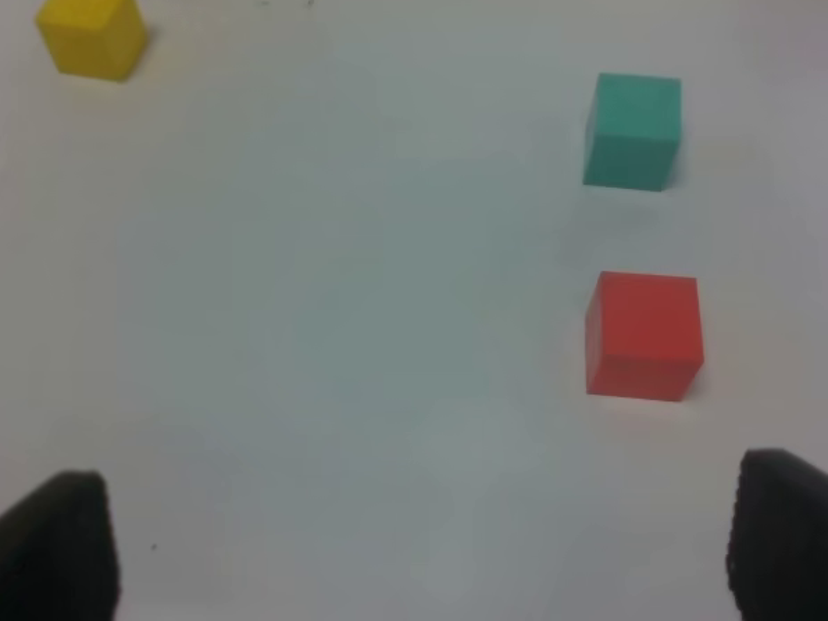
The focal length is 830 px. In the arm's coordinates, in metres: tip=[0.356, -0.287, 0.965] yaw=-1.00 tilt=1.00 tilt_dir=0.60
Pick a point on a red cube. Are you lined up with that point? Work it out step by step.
Red cube: at (643, 334)
Going straight down, the gripper lands: below the image
Error right in the image ≈ 0.094 m
Error up in the image ≈ 0.136 m
Image right, in the arm's axes = (cos(yaw), sin(yaw)) = (cos(-1.00), sin(-1.00)) = (0.540, -0.841)
Image up, in the arm's axes = (-sin(yaw), cos(yaw)) = (0.841, 0.540)
Move = error right × image right + error up × image up = 0.094 × (0.540, -0.841) + 0.136 × (0.841, 0.540) = (0.165, -0.006) m
Goal = tip + move = (0.356, -0.287) + (0.165, -0.006) = (0.521, -0.293) m
Distance to move = √(0.165² + (-0.006)²) = 0.165 m
Lined up (within 0.02 m)? 0.165 ≥ 0.02, so no
